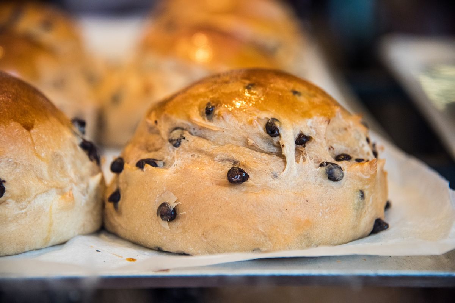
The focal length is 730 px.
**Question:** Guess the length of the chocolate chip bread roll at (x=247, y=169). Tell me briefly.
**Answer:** around 10.0 centimeters

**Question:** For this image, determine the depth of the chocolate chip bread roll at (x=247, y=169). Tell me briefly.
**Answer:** I'd estimate 26.3 centimeters.

